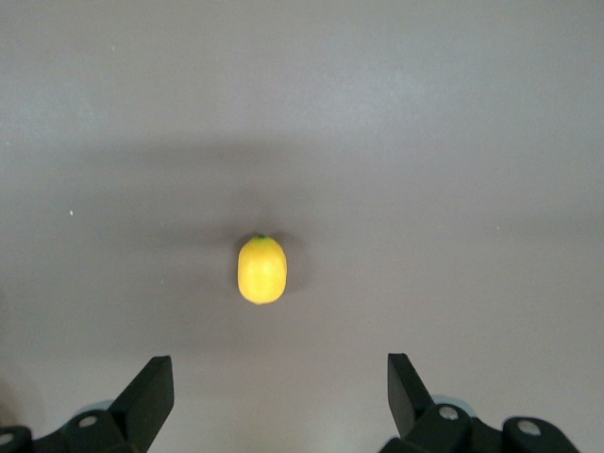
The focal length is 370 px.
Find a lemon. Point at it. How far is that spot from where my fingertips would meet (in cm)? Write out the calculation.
Where the fingertips would meet: at (280, 361), depth ≈ 16.4 cm
Lemon: at (262, 270), depth ≈ 42.8 cm
Ahead = object depth - fingertip depth = 42.8 - 16.4 = 26.4 cm
Right of the fingertips ≈ -3.8 cm
Down from the fingertips ≈ -1.0 cm
Straight-line distance = sqrt(ahead^2 + right^2 + down^2) = sqrt(26.4^2 + (-3.8)^2 + (-1.0)^2) = 26.7 cm
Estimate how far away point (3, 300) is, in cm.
50.1
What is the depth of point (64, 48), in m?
0.418
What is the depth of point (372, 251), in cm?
48.8
